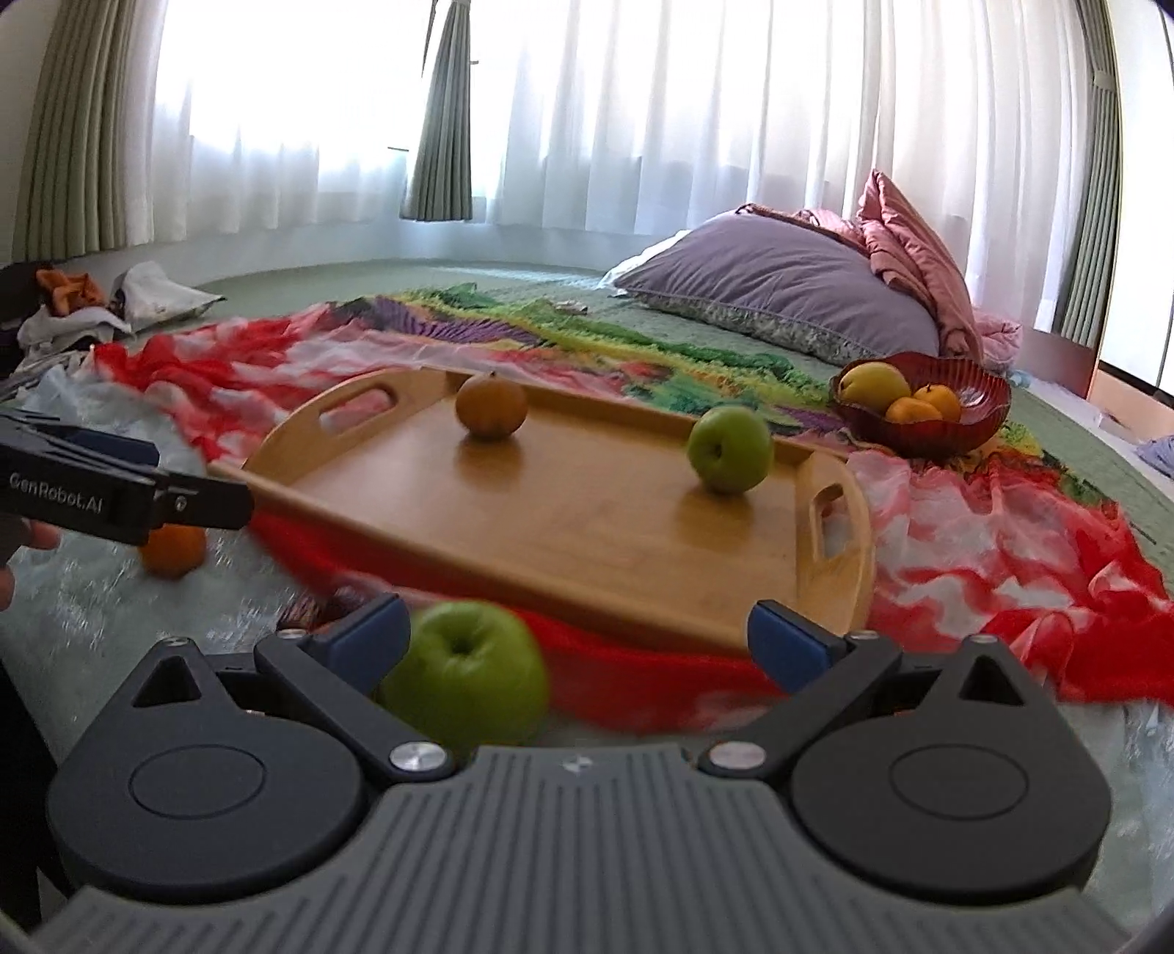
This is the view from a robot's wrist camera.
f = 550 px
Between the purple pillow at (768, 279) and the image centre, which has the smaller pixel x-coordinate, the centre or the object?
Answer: The centre
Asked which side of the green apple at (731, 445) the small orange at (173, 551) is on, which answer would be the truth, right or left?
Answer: Left
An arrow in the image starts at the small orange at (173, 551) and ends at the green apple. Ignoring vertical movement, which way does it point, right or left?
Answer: Right
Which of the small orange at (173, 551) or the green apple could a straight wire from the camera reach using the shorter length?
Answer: The small orange
